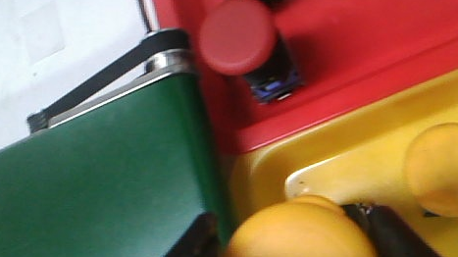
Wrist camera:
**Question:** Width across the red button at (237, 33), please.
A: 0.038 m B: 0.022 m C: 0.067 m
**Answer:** A

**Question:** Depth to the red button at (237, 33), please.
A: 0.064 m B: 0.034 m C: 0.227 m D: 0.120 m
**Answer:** C

